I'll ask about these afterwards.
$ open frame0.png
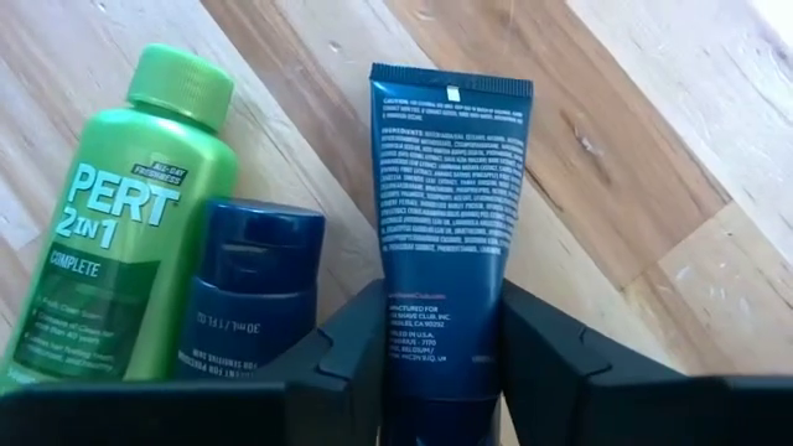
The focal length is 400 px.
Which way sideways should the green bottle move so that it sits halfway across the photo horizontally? right
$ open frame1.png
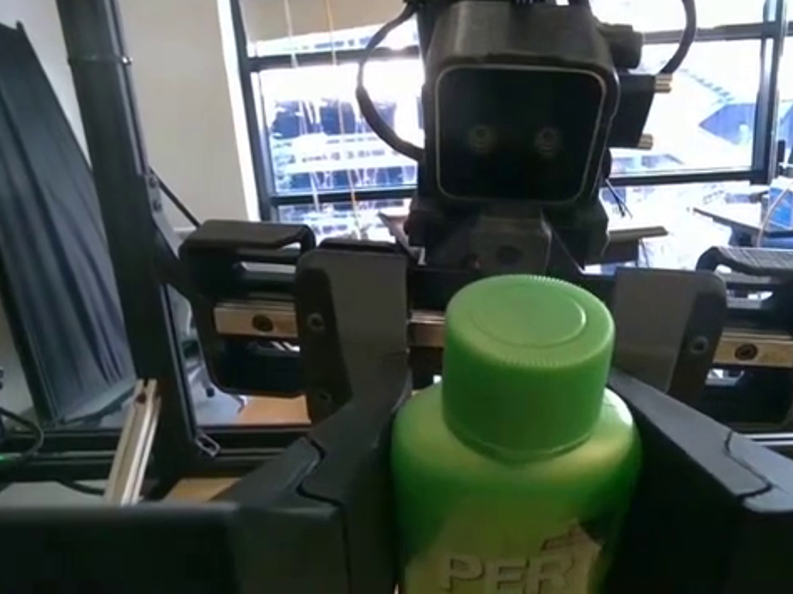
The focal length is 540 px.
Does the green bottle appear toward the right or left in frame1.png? right
